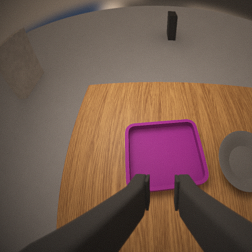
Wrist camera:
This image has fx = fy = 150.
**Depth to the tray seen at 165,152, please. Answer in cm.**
29 centimeters.

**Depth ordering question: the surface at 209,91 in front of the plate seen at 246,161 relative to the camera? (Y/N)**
N.

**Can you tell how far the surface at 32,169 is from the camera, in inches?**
41 inches.

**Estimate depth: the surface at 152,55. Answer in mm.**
1609 millimeters.

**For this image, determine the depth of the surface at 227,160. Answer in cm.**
25 centimeters.

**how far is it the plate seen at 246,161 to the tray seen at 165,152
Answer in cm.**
18 centimeters.

